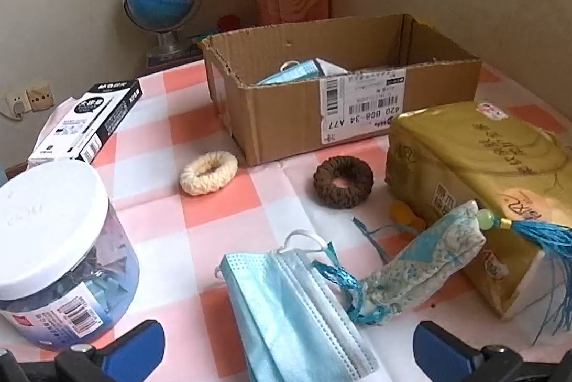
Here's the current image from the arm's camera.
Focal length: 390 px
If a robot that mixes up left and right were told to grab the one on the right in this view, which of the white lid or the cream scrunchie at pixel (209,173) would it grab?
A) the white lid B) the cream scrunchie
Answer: A)
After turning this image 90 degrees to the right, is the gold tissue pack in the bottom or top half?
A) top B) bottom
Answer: B)
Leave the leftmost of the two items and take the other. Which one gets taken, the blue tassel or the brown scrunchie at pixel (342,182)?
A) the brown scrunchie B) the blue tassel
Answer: B)
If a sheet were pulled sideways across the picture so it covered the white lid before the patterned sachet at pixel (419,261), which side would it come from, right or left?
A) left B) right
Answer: A)
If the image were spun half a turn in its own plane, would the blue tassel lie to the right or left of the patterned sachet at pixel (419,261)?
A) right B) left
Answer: B)
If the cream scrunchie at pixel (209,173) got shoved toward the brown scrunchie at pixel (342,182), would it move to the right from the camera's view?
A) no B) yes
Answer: B)
